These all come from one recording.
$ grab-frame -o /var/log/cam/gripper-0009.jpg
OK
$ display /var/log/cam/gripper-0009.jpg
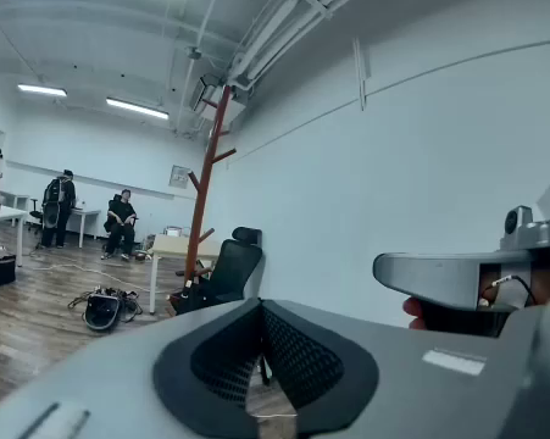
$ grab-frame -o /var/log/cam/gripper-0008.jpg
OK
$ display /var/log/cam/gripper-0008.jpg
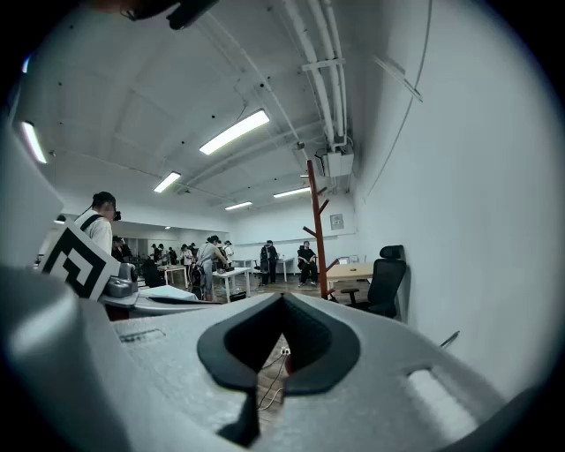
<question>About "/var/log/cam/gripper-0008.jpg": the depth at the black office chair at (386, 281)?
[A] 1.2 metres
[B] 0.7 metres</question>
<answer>A</answer>
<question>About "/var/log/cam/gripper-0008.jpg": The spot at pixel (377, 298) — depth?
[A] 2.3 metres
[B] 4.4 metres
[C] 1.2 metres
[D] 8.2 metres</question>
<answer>C</answer>
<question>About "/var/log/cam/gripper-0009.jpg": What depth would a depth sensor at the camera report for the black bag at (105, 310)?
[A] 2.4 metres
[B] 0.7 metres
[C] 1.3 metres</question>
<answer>C</answer>
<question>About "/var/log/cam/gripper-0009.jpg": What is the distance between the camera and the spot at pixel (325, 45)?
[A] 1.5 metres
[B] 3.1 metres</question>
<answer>A</answer>
